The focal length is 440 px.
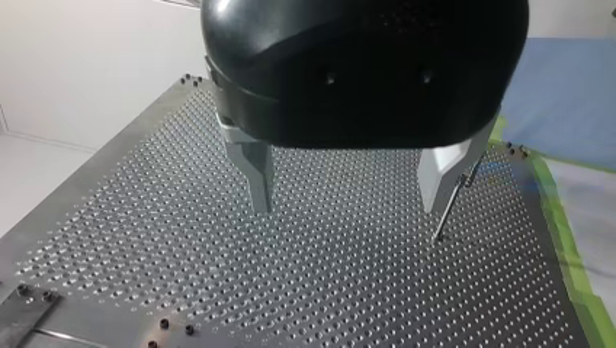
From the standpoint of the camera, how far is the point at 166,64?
1.568 meters

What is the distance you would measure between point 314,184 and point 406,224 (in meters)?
0.173

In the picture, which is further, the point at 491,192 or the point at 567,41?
the point at 567,41

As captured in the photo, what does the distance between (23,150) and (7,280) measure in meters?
1.574

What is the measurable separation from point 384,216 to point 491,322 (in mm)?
230

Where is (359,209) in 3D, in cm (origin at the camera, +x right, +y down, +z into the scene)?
(7.9, 3.7, 74.5)

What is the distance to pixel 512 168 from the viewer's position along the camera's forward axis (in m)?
0.935

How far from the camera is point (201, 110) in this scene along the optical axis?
93.8cm

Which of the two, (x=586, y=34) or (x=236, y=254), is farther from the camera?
(x=586, y=34)

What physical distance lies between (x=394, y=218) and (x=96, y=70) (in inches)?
54.05

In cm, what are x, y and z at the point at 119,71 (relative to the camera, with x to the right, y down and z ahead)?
(-70.4, -42.4, 161.6)

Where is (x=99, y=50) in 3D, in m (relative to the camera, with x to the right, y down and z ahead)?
(-0.759, -0.491, 1.577)

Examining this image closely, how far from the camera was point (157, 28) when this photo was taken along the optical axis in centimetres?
149.5

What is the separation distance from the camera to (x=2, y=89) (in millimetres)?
1748

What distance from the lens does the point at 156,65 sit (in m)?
1.577

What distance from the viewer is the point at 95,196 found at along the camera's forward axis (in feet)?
2.206

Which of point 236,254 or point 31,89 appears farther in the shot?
point 31,89

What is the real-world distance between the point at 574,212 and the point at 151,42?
137.2cm

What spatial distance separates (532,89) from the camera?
4.084ft

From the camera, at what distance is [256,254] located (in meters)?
0.625

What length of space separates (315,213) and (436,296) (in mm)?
225

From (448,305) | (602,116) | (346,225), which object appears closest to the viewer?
(448,305)

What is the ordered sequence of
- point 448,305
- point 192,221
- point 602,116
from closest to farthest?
point 448,305, point 192,221, point 602,116
